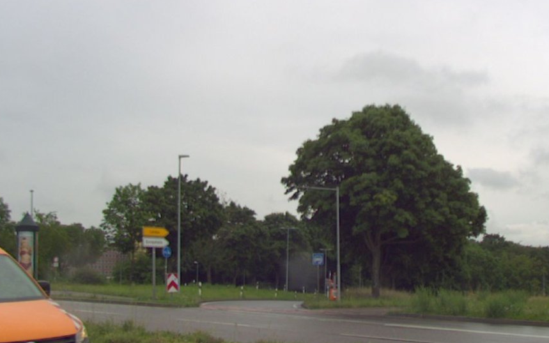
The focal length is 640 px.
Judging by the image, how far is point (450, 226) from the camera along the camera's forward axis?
37080 mm

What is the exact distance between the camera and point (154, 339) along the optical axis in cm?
948

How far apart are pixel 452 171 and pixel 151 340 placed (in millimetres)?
33285

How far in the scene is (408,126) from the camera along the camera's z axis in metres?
42.0

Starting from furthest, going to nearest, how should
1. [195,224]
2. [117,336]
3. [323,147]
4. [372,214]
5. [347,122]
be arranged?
1. [195,224]
2. [347,122]
3. [323,147]
4. [372,214]
5. [117,336]

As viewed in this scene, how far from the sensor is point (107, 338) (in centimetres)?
929

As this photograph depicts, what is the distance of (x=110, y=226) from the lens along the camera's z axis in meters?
71.3

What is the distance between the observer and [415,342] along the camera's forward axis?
12.0 m

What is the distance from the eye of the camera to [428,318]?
21.7 metres

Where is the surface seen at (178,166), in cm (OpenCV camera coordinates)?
(-581, -27, 3933)

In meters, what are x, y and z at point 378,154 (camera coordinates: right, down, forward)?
(6.36, -0.99, 39.11)

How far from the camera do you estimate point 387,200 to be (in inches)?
1401

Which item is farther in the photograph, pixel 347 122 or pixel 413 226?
pixel 347 122

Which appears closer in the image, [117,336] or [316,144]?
[117,336]

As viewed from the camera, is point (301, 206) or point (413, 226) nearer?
point (413, 226)

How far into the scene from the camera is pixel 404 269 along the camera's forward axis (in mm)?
67346

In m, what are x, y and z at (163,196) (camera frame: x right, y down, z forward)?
(-13.26, 3.00, 77.19)

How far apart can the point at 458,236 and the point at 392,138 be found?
8.55 metres

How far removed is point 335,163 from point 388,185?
3.72 meters

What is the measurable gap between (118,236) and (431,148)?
41.4 m

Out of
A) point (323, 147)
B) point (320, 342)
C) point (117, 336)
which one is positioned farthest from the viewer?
point (323, 147)

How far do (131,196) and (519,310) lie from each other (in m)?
59.9

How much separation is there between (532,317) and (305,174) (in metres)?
23.0
